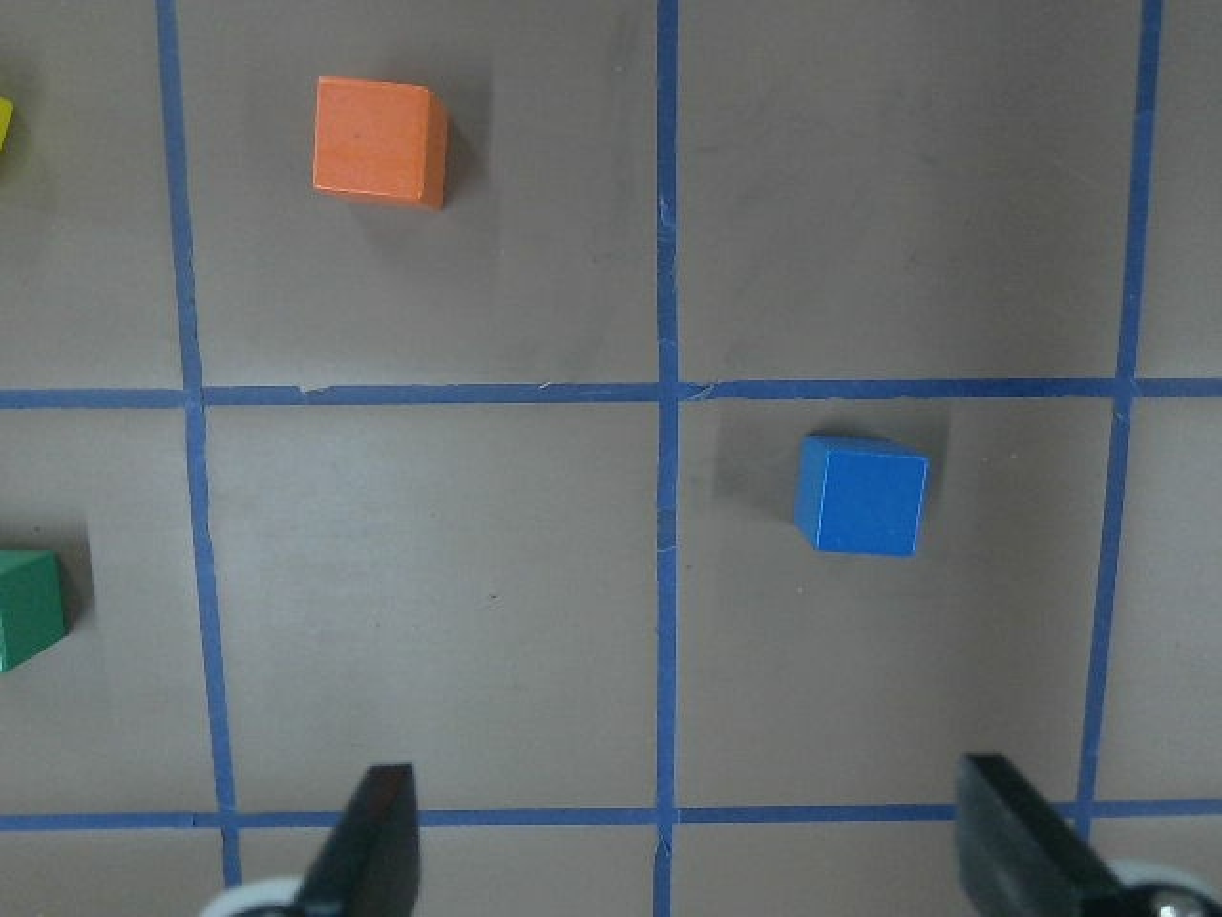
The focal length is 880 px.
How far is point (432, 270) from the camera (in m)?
0.448
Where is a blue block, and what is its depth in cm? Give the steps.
Pixel: (860, 486)
Opposite edges: (799, 491), (921, 501)
Apparent span = √((921 - 799)² + (501 - 491)²) = 122 px
True span ≈ 6.0 cm
Distance from the camera = focal length × true span / apparent span = 880 × 6.0 / 122 = 43.3 cm
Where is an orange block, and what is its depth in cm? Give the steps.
Pixel: (379, 132)
Opposite edges: (375, 201), (384, 83)
Apparent span = √((384 - 375)² + (201 - 83)²) = 118 px
True span ≈ 5.0 cm
Distance from the camera = focal length × true span / apparent span = 880 × 5.0 / 118 = 37.3 cm
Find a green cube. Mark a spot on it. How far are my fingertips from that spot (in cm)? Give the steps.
Where the fingertips would meet: pixel (682, 784), depth ≈ 16.0 cm
Green cube: pixel (31, 606), depth ≈ 44.9 cm
Ahead = object depth - fingertip depth = 44.9 - 16.0 = 28.9 cm
Right of the fingertips ≈ -31.3 cm
Down from the fingertips ≈ 1.9 cm
Total distance = √(ahead² + right² + down²) = √(28.9² + (-31.3)² + 1.9²) = 42.6 cm
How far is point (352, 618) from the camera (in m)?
0.478
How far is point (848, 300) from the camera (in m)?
0.453
